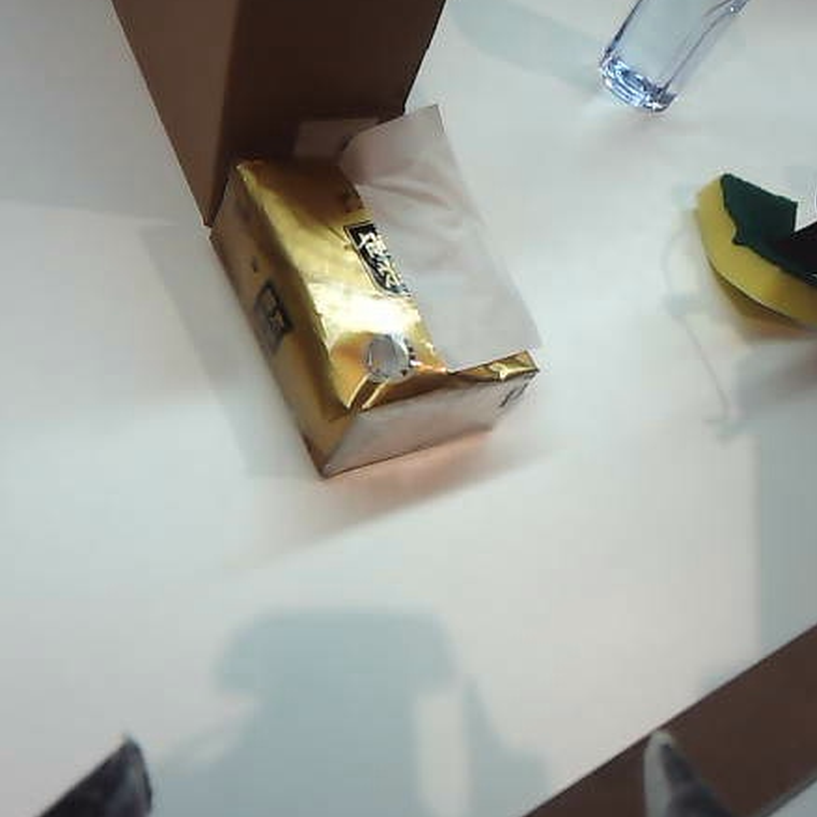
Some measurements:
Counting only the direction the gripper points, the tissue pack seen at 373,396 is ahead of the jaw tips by 9.6 inches.
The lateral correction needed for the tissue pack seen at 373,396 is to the left.
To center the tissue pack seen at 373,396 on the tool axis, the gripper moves 1.4 inches left and 2.9 inches down.
